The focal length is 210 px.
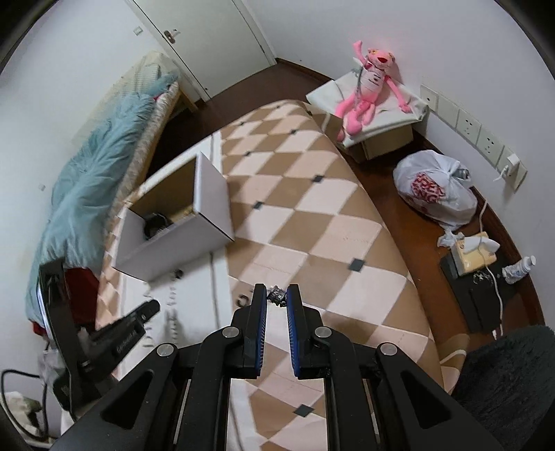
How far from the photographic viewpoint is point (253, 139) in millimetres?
354

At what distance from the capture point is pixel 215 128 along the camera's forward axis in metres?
1.48

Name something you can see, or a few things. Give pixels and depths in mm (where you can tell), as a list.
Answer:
- silver chain necklace (276, 296)
- plastic bag (434, 191): 438 mm
- table (330, 215): 224 mm
- pink plush toy (368, 83): 581 mm

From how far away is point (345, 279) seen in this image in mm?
188

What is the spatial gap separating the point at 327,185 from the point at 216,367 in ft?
0.75

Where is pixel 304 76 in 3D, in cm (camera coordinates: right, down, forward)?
(24.0, -133.0, 140.9)

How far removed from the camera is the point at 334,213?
224 millimetres

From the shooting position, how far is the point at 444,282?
1.545 ft

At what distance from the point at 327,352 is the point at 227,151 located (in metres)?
0.38

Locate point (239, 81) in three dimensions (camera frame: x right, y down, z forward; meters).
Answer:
(-0.408, -1.739, 1.935)

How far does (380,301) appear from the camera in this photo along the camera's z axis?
164mm

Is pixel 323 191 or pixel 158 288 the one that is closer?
pixel 323 191

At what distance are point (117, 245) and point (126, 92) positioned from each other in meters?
2.31

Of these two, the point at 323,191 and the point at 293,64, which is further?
the point at 293,64

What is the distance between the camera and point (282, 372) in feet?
0.55

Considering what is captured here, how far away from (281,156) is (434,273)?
548mm

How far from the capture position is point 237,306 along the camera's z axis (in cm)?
21.9

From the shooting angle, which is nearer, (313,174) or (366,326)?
(366,326)
